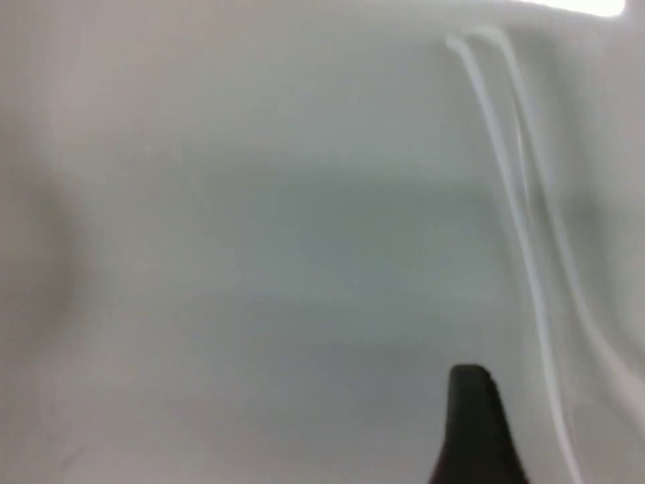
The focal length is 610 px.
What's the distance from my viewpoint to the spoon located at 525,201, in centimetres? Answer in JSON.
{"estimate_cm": 17.9}

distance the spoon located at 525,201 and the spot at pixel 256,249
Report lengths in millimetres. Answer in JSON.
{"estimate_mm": 84}

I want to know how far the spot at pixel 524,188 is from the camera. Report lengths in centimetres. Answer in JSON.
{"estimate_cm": 17.8}

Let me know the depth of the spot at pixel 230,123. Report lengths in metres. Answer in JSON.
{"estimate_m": 0.184}

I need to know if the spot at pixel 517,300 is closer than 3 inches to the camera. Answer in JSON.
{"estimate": false}

